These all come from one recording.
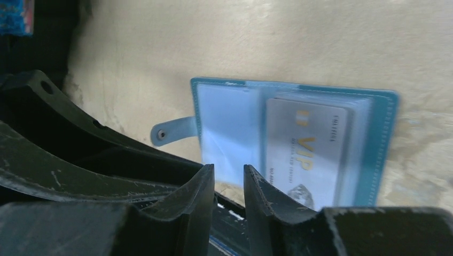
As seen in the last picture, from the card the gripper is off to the left.
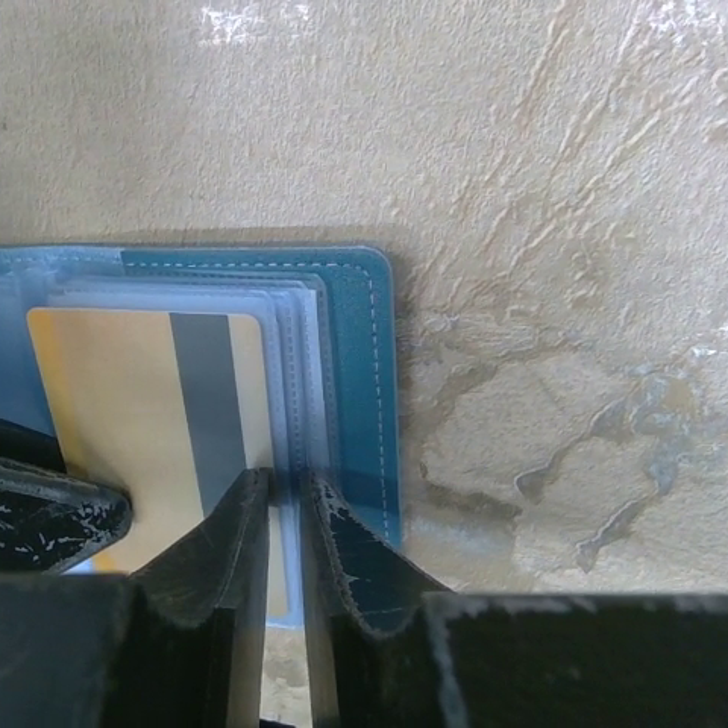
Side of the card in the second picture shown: left.
